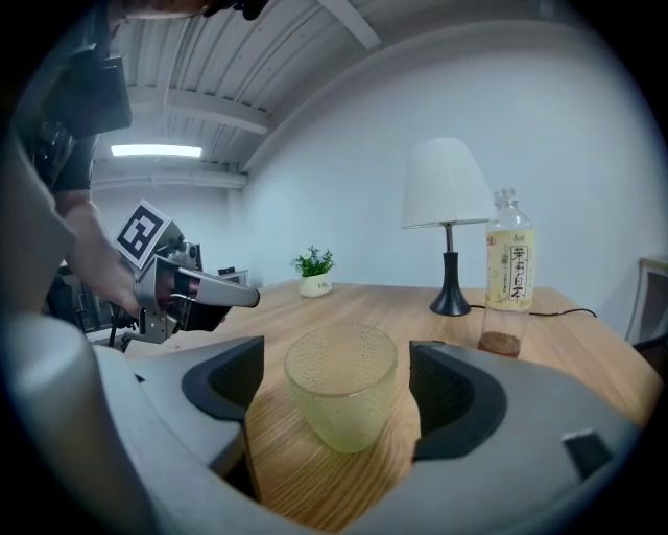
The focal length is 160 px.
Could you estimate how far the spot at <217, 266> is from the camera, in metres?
roughly 2.623 m
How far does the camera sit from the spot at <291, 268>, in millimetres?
roughly 1818 mm
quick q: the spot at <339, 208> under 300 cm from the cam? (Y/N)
Y
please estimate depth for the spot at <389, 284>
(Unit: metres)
roughly 1.097 m
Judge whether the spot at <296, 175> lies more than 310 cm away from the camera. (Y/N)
N
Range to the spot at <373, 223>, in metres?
roughly 1.090 m
